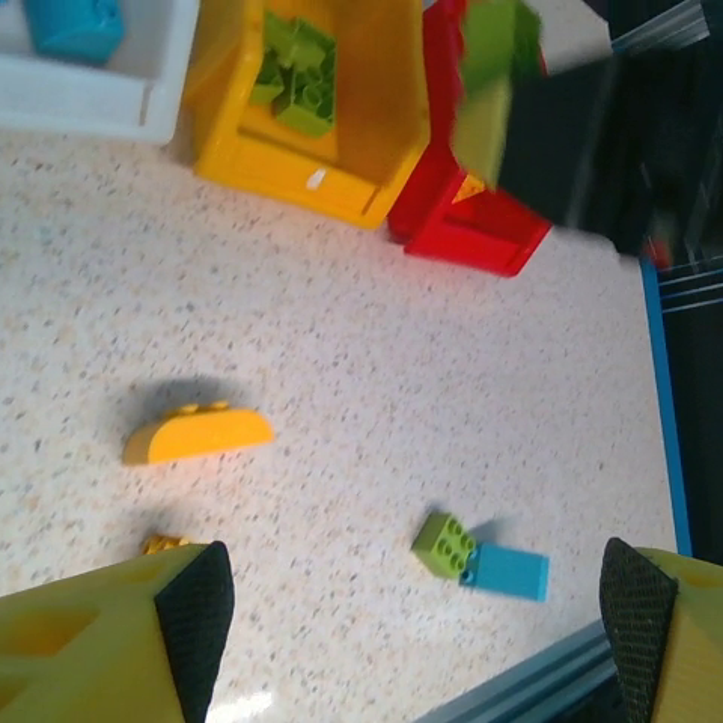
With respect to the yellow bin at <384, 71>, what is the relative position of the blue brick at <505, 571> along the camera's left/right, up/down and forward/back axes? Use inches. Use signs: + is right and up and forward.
[3.2, -12.9, 1.7]

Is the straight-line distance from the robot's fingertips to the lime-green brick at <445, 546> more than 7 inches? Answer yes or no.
Yes

